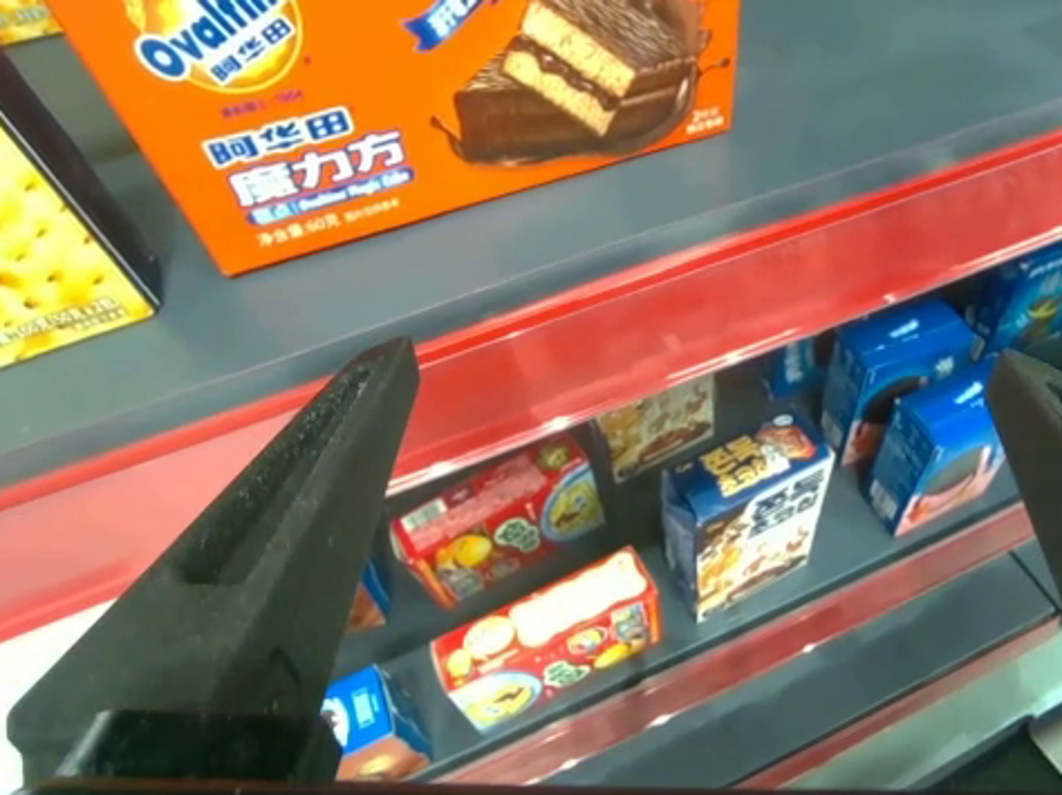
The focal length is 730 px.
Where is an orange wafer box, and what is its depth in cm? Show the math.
Position in the image: (408, 101)
Edges: (133, 137), (704, 137)
Size in pixels = 704 - 133 = 571 px
True size ≈ 15.9 cm
Depth = focal length × true size / size in pixels = 730 × 15.9 / 571 = 20.3 cm
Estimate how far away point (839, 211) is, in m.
0.217
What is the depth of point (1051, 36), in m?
0.286
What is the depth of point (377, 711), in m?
0.425
